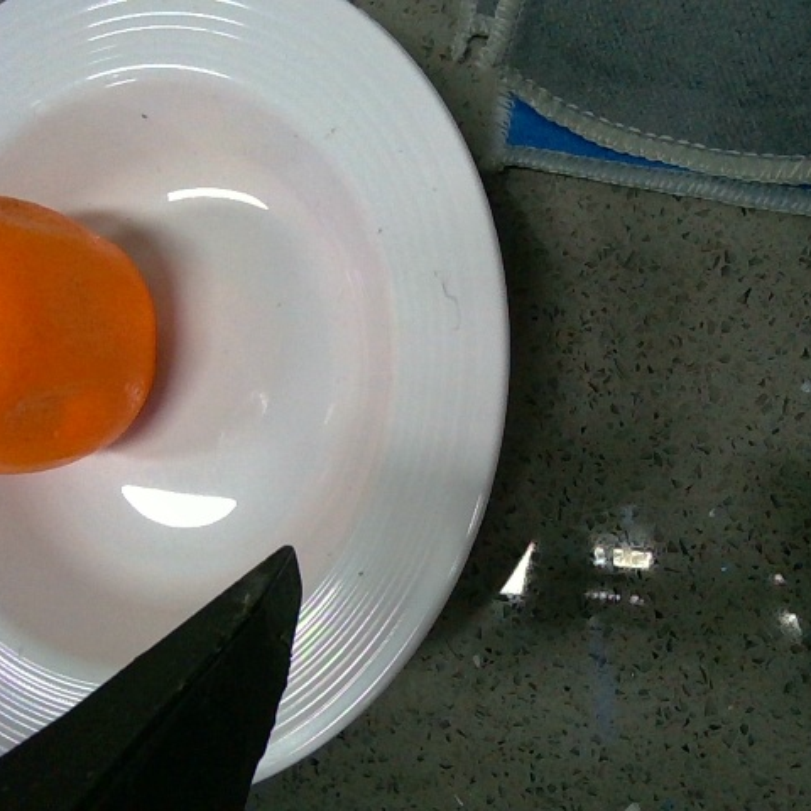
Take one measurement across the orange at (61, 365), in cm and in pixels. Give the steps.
True size ≈ 6.7 cm
Edge pixels: (61, 213), (61, 465)
Size in the image = 465 − 213 = 252 px
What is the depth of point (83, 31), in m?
0.182
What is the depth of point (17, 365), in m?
0.155
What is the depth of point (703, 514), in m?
0.167
